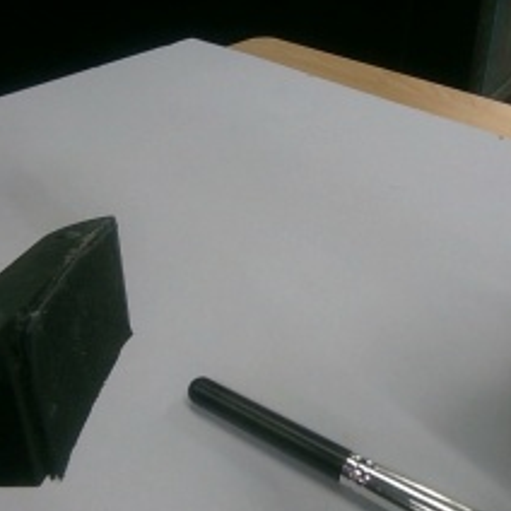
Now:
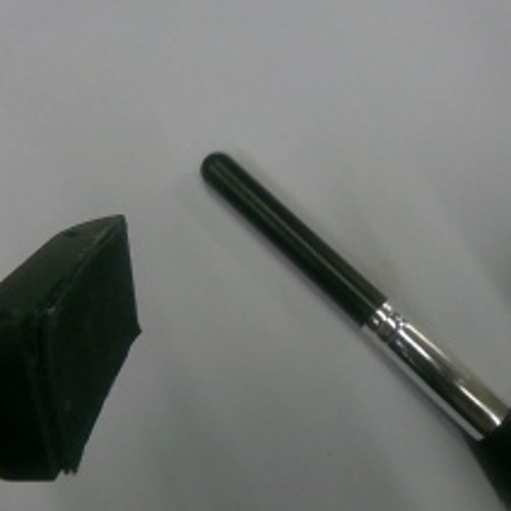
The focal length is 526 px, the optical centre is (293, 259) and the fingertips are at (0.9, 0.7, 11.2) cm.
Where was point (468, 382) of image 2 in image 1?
[438, 498]
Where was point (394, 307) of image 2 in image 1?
[361, 456]
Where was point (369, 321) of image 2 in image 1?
[343, 471]
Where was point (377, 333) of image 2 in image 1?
[352, 480]
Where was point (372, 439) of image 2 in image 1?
out of view
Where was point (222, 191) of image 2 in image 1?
[206, 403]
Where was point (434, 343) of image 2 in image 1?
[403, 476]
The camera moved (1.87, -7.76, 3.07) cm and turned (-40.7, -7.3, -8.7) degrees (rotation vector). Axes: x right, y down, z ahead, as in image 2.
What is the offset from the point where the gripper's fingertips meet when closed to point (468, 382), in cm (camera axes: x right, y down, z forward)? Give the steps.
Same point in image 1: (438, 498)
Lens distortion: small
Corrected for the turn = (438, 498) rotated by (40.7, 7.3, 8.7) degrees = (494, 132)
Disparity in y = 132 - 382 = -250 px
Pixels from centre = 132 - 259 = -127 px
Depth = (focal length * move down - pixels from centre * move ahead) / disparity = (526 * (-7.76) - (-127) * 3.07) / (-250) = (-4081.76 - (-389.89)) / (-250) = -3691.87 / (-250) = 14.8 cm
Right of the camera = (x - centre x) * depth / focal length = (468 - 293) * 14.8 / 526 = 4.9 cm
Down from the camera = (y - centre y) * depth / focal length = (382 - 259) * 14.8 / 526 = 3.5 cm
Offset = (right, down, depth) - fingertips = (4.9, 3.5, 14.8) - (0.9, 0.7, 11.2) = (4.0, 2.8, 3.6) cm
Between the fingers? no
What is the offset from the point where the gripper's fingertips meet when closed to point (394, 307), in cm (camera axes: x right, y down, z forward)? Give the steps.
Same point in image 1: (361, 456)
Lens distortion: small
Corrected for the turn = (361, 456) rotated by (40.7, 7.3, 8.7) degrees = (431, 81)
Disparity in y = 81 - 307 = -226 px
Pixels from centre = 81 - 259 = -178 px
Depth = (focal length * move down - pixels from centre * move ahead) / disparity = (526 * (-7.76) - (-178) * 3.07) / (-226) = (-4081.76 - (-546.46)) / (-226) = -3535.3 / (-226) = 15.6 cm
Right of the camera = (x - centre x) * depth / focal length = (394 - 293) * 15.6 / 526 = 3.0 cm
Down from the camera = (y - centre y) * depth / focal length = (307 - 259) * 15.6 / 526 = 1.4 cm
Offset = (right, down, depth) - fingertips = (3.0, 1.4, 15.6) - (0.9, 0.7, 11.2) = (2.1, 0.7, 4.4) cm
Between the fingers? no
